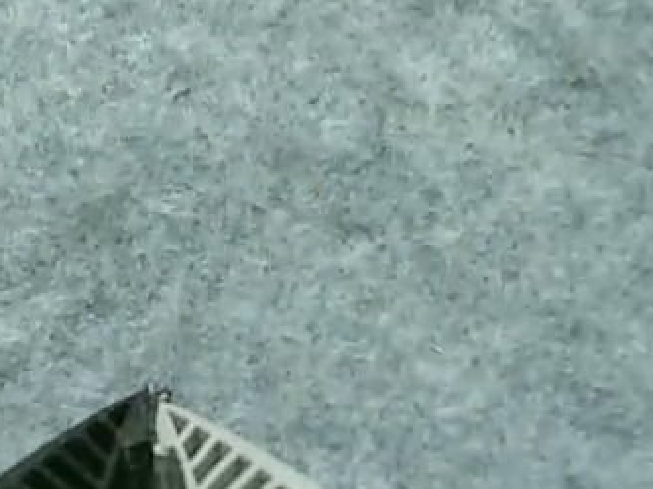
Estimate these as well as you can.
<question>distance camera the spot at pixel (528, 421)</question>
<answer>The depth at the spot at pixel (528, 421) is 14 cm.</answer>
<question>So how far away from us is the spot at pixel (368, 462) in this picture?</question>
<answer>The spot at pixel (368, 462) sits 14 cm from the camera.</answer>
<question>I want to know how far the spot at pixel (136, 112) is from the spot at pixel (569, 309).</question>
<answer>From the spot at pixel (136, 112) to the spot at pixel (569, 309) it is 8 cm.</answer>
